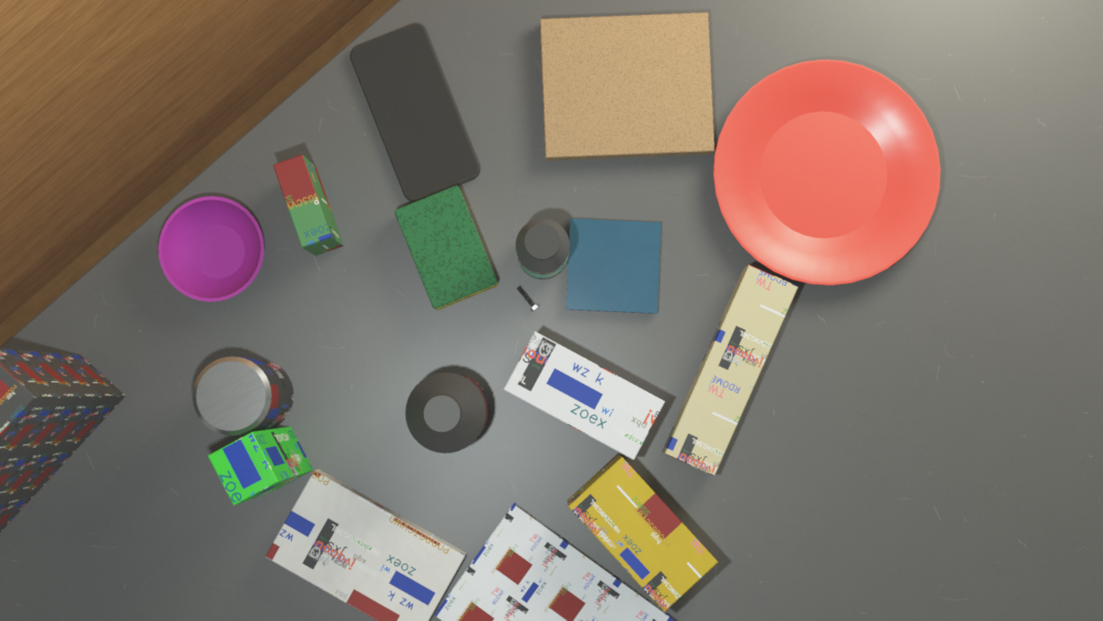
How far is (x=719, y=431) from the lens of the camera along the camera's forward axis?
136.5 cm

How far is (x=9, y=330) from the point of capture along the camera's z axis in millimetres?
2087

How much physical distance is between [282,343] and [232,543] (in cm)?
18.7

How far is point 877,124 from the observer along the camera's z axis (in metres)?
1.411

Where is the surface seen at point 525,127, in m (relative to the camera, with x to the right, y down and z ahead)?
(-0.024, -0.169, 1.418)

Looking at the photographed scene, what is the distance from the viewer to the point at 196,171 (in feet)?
6.886

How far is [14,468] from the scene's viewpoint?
1264 millimetres

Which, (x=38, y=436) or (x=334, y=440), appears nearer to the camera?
(x=38, y=436)

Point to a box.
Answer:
(626, 87)

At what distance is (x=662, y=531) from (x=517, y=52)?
458mm

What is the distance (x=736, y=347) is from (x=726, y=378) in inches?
1.15

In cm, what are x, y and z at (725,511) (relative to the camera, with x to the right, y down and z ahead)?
(15.8, 18.3, 139.9)

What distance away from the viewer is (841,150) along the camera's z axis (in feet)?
4.636

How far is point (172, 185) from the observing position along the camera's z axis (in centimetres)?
209.8

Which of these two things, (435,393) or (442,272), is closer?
(435,393)

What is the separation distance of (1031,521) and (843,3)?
50.5 cm

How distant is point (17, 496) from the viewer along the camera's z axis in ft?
4.420
